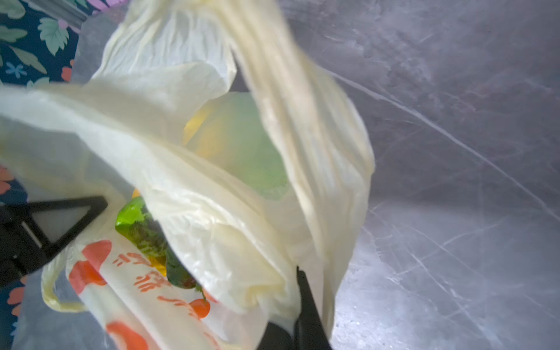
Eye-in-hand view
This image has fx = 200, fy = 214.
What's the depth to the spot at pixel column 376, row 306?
0.177 metres

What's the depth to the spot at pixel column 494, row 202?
0.158 metres

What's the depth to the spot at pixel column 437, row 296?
0.163 metres

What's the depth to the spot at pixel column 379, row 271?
0.180 metres

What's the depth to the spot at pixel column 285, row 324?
0.063 metres

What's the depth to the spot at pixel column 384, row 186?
0.188 metres

